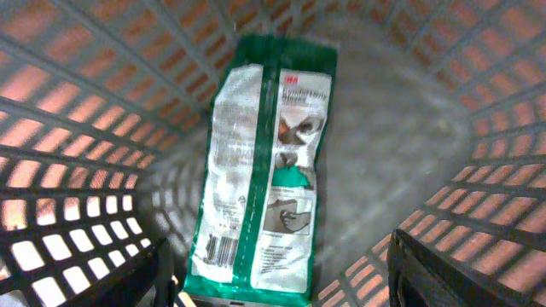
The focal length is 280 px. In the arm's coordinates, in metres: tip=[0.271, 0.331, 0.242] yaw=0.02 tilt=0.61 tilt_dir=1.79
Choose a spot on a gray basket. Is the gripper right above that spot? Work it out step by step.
Gray basket: at (113, 64)
Going straight down, the gripper lands at: (298, 213)
Error right in the image ~ -0.124 m
Error up in the image ~ 0.109 m
Image right, in the arm's axes = (cos(yaw), sin(yaw)) = (cos(0.02), sin(0.02)) = (1.000, 0.020)
Image up, in the arm's axes = (-sin(yaw), cos(yaw)) = (-0.020, 1.000)
Move = error right * image right + error up * image up = -0.124 * (1.000, 0.020) + 0.109 * (-0.020, 1.000) = (-0.126, 0.107) m
Target = tip + move = (0.271, 0.331) + (-0.126, 0.107) = (0.145, 0.438) m
Distance to move = sqrt((-0.126)**2 + 0.107**2) = 0.165 m
Lined up (within 0.02 m)? 0.165 >= 0.02, so no
